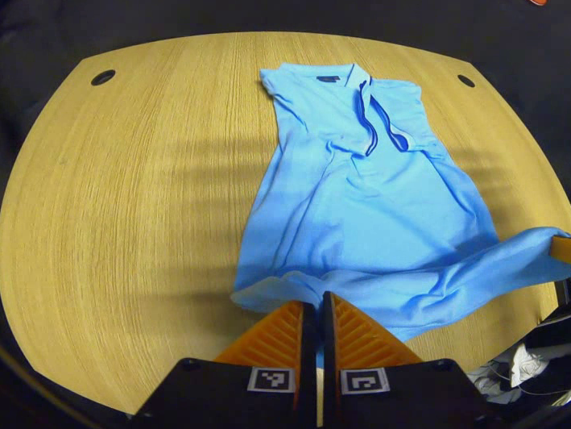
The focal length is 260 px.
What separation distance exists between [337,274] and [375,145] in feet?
0.619

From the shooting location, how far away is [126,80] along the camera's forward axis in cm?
38.0

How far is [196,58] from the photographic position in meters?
0.412

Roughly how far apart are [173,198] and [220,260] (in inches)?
3.73

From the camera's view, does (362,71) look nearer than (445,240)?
No

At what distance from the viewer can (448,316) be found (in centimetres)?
19.3

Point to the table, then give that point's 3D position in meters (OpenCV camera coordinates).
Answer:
[126, 201], at (-0.187, -0.012, 0.261)

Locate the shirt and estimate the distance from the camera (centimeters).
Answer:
[359,209], 27.0 centimeters

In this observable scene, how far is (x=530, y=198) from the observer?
312mm

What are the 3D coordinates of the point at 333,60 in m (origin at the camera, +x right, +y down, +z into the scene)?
(0.091, -0.358, 0.436)

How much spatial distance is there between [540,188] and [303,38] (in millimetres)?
651

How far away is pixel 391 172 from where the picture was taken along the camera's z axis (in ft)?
0.969

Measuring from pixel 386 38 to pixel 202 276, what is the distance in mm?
682

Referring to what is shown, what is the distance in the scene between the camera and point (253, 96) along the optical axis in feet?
1.182

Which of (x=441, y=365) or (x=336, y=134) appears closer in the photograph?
(x=441, y=365)

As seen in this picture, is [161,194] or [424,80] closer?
[161,194]

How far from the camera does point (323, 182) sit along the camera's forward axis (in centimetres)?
27.3

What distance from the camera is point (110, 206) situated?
0.840ft

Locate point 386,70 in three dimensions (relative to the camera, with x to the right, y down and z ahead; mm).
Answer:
(204, -339, 430)

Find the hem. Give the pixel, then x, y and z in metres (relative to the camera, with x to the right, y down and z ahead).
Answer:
(287, 289), at (0.000, 0.058, 0.167)
